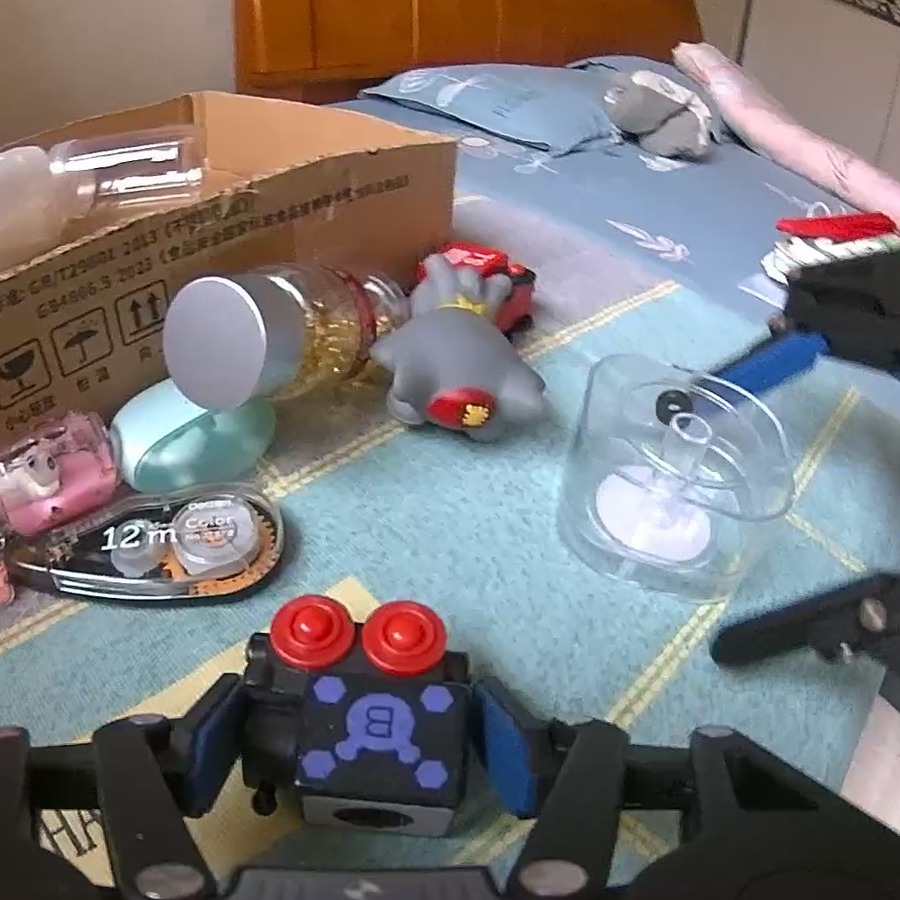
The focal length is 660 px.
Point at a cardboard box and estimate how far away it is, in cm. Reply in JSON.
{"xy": [194, 236], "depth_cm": 20.1}
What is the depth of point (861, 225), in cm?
57.5
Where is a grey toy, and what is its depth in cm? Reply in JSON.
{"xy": [457, 368], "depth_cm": 20.3}
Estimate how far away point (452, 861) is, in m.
0.138
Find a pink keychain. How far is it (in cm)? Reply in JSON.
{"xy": [37, 481], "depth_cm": 18.3}
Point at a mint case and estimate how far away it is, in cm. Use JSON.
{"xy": [186, 438], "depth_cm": 20.3}
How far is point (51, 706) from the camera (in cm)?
16.1
